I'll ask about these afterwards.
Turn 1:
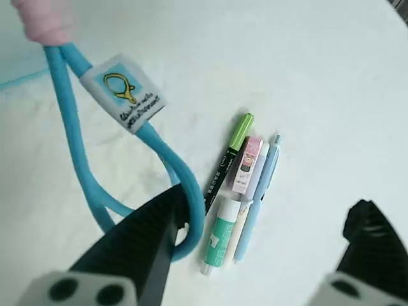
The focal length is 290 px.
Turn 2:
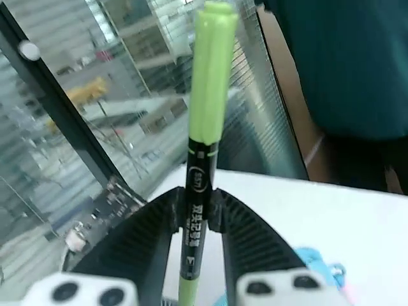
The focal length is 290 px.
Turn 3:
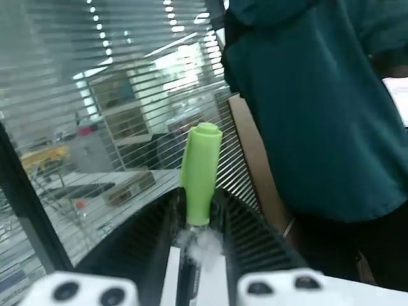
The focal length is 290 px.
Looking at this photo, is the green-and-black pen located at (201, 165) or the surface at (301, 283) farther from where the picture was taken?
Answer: The green-and-black pen located at (201, 165)
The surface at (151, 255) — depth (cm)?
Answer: About 9.1 cm
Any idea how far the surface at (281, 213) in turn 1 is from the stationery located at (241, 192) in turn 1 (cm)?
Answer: About 6.0 cm
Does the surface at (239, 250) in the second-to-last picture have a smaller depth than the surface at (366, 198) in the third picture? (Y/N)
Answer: Y
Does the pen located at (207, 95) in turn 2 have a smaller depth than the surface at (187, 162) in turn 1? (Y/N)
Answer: Y
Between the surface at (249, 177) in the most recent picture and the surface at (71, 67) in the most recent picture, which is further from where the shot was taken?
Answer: The surface at (249, 177) in the most recent picture
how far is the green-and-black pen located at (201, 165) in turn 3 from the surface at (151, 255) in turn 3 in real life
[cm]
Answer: About 4.8 cm
